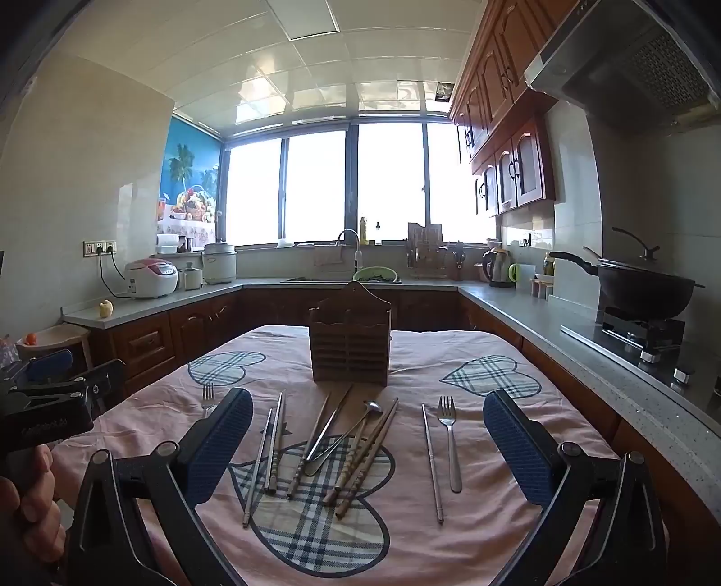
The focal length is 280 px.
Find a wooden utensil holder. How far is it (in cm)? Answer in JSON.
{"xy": [349, 328], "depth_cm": 49.4}
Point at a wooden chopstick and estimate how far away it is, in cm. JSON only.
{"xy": [341, 509], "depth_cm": 22.1}
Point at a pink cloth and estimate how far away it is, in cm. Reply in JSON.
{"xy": [394, 528], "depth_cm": 19.9}
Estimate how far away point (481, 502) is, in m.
0.217
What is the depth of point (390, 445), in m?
0.329
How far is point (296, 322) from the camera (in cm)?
180.5
